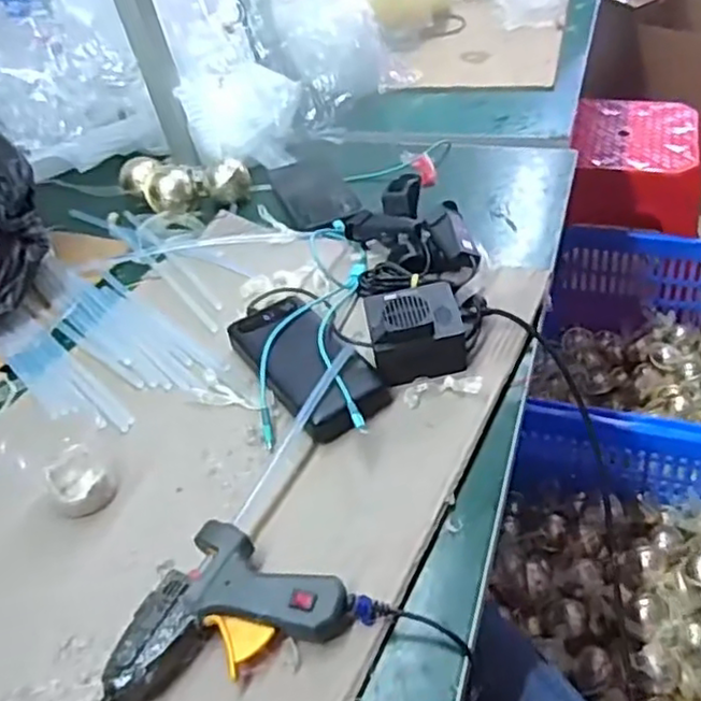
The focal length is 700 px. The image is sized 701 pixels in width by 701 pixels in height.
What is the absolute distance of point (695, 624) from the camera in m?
0.852

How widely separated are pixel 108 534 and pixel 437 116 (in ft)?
2.283

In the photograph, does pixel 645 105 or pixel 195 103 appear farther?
pixel 645 105

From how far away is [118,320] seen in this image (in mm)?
733

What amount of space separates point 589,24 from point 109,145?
81.8cm

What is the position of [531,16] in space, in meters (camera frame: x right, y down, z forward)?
(0.324, -0.600, 1.194)

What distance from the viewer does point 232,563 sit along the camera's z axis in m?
0.478

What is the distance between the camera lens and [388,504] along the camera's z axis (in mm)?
525

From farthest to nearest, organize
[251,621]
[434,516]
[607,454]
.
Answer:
1. [607,454]
2. [434,516]
3. [251,621]

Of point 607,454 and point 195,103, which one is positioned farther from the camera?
point 607,454

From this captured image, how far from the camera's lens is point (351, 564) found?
49.2 cm

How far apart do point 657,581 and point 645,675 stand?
0.120m

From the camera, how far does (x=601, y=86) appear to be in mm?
1835

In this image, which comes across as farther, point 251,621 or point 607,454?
point 607,454

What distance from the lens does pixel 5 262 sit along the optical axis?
2.408 ft

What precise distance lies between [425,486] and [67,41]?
87.1cm

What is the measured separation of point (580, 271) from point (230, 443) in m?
1.012

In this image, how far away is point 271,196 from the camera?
2.966ft

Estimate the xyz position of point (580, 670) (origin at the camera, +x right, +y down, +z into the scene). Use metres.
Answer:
(0.289, 0.398, 0.879)

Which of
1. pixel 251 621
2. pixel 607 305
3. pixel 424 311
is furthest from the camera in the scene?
pixel 607 305

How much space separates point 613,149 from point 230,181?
859 mm

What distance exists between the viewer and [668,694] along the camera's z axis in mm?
832

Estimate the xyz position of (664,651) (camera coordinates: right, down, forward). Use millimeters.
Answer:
(384, 365, 843)
